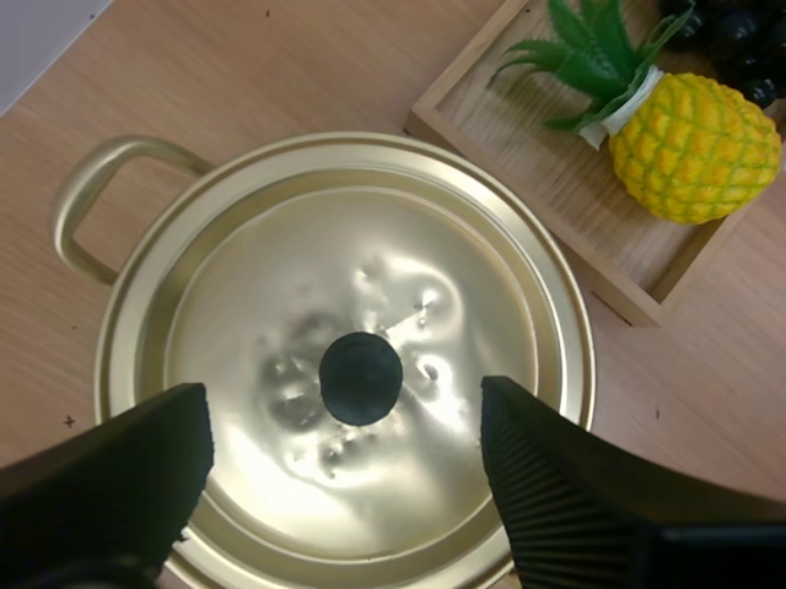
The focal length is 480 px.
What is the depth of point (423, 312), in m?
0.17
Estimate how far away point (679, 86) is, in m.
0.20
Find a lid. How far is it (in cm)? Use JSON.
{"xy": [369, 234], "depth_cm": 17.1}
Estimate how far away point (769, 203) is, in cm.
26.8
